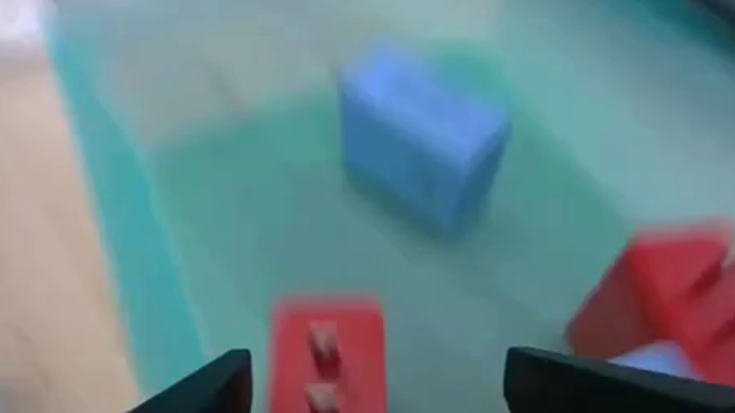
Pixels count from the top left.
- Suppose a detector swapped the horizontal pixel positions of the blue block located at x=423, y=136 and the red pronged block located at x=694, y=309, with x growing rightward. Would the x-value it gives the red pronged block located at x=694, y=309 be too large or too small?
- Too small
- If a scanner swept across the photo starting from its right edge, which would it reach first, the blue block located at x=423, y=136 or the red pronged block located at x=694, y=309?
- The red pronged block
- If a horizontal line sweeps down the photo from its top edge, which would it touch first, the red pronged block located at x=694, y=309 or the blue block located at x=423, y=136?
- The blue block
